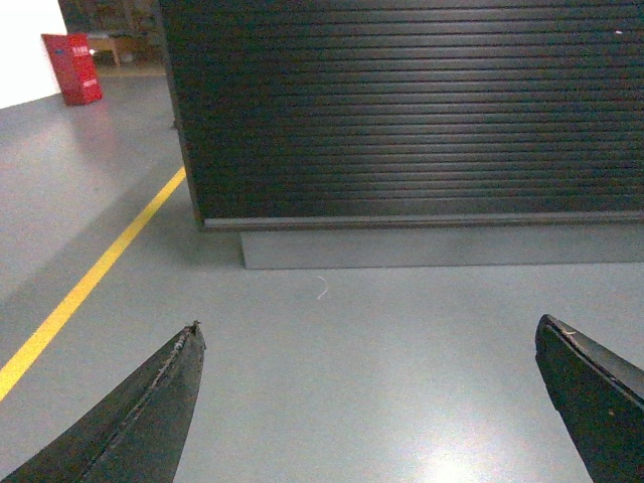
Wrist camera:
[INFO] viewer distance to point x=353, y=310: 1.002 m
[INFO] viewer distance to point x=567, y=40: 0.809 m
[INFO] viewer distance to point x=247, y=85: 0.849 m
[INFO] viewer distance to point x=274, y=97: 0.861 m
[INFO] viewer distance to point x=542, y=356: 0.097 m
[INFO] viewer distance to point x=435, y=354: 0.869 m
